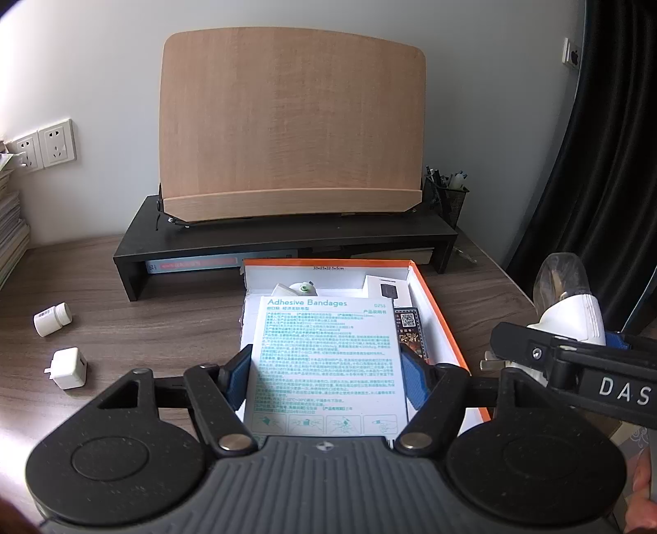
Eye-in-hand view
How far back from the lens is the point at <475, 357>, in millimeters?
Answer: 343
How far apart are the point at <330, 291> and the point at <93, 368> in real space, point to point, in millimeters?
Answer: 322
Can you tell how far the point at <330, 291> is from the camera, in millimeters?
Answer: 409
So how much further back is the point at <93, 368> than the point at <370, 432>, then, in millimeters?
Answer: 164
